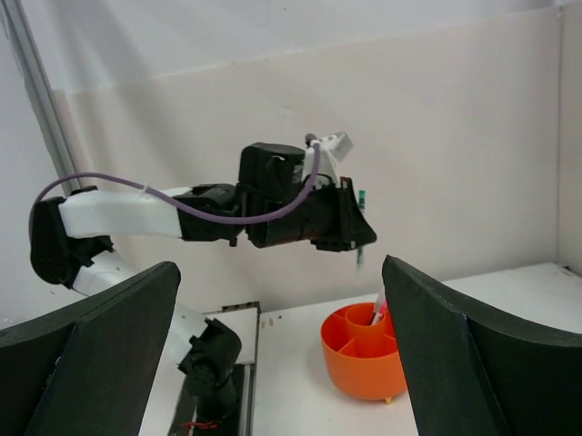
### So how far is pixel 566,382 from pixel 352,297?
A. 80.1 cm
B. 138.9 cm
A

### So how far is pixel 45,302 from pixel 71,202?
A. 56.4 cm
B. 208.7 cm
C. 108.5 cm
A

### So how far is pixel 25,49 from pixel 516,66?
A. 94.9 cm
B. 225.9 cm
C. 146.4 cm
A

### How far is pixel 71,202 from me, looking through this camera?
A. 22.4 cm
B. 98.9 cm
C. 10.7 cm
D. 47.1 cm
D

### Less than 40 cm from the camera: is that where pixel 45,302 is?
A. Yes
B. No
B

